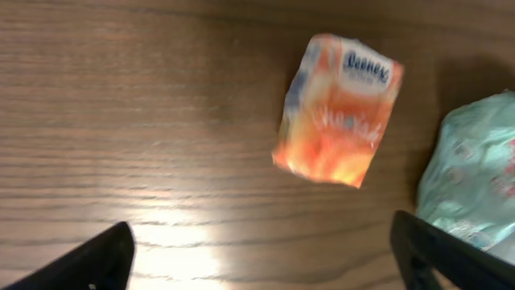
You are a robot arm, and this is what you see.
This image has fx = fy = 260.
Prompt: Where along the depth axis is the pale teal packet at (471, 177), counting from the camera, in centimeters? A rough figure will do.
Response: about 15 cm

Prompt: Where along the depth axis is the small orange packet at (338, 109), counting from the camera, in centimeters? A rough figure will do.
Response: about 14 cm

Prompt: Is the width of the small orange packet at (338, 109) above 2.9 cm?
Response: yes

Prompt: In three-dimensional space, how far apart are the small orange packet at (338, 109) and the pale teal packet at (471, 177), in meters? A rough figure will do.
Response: about 0.09 m

